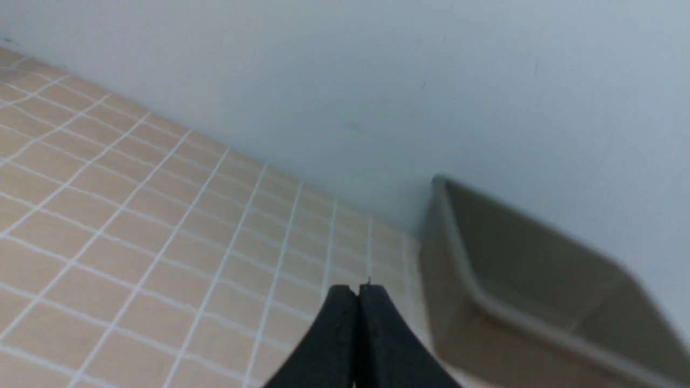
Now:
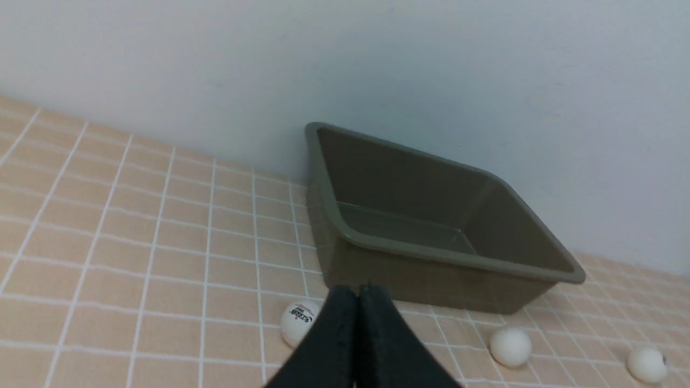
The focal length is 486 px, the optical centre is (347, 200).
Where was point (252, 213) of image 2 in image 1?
[366, 258]
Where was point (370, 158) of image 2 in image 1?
[493, 224]
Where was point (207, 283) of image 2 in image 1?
hidden
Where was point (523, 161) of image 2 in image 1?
[661, 258]
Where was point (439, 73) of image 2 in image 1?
[584, 149]
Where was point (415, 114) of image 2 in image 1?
[549, 187]
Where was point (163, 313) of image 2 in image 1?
[278, 341]
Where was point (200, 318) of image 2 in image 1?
hidden
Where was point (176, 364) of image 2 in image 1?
out of view
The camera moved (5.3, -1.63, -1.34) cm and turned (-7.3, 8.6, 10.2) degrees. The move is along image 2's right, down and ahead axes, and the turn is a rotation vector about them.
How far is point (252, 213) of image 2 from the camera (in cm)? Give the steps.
In image 1: (366, 258)
Lens distortion: small
Without the rotation = (366, 258) rotated by (7.3, -8.6, -10.2) degrees = (298, 198)
Disparity in x = 298 - 252 = 46 px
Pixels from centre = 298 - 347 = -49 px
Depth = (focal length * move right - pixels from centre * move ahead) / disparity = (486 * 5.3 - (-49) * (-1.34)) / 46 = (2575.8 - 65.66) / 46 = 2510.14 / 46 = 54.6 cm
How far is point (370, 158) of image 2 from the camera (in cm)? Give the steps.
In image 1: (493, 224)
Lens distortion: small
Without the rotation = (493, 224) rotated by (7.3, -8.6, -10.2) degrees = (414, 143)
Disparity in x = 414 - 370 = 44 px
Pixels from centre = 414 - 347 = 67 px
Depth = (focal length * move right - pixels from centre * move ahead) / disparity = (486 * 5.3 - 67 * (-1.34)) / 44 = (2575.8 - (-89.78)) / 44 = 2665.58 / 44 = 60.6 cm
